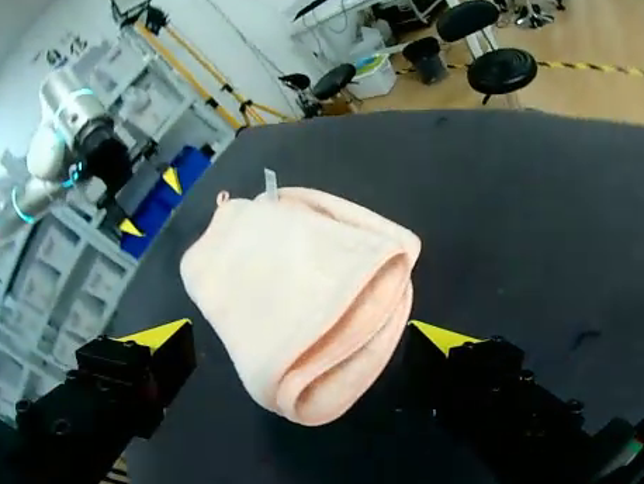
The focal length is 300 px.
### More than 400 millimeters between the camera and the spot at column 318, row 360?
No

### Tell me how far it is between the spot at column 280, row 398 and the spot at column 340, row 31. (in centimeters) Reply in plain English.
Going straight from the spot at column 280, row 398 to the spot at column 340, row 31 covers 272.6 centimeters.

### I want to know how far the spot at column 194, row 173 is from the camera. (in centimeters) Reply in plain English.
The z-distance from the camera to the spot at column 194, row 173 is 195.2 centimeters.

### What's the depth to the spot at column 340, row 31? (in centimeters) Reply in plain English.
The camera sees the spot at column 340, row 31 at a depth of 210.3 centimeters.

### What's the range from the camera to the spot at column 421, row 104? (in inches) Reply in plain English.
The distance from the camera to the spot at column 421, row 104 is 61.1 inches.

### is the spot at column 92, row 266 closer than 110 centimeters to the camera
No

